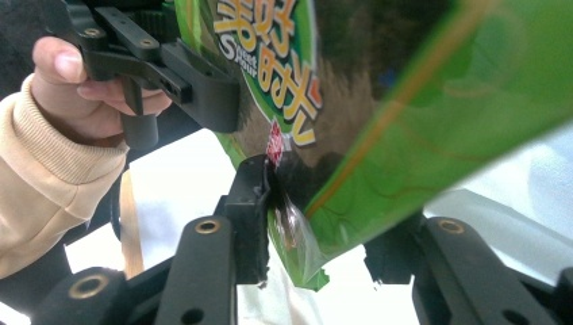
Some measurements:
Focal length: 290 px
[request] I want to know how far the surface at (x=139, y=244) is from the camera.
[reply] 31.2 cm.
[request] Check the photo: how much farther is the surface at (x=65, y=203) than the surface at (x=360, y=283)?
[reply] 4.2 cm.
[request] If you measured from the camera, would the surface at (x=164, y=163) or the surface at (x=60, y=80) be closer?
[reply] The surface at (x=60, y=80).
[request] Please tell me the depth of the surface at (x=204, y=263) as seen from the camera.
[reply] 6.1 cm.
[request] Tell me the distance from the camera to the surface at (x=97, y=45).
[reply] 13.3 cm.
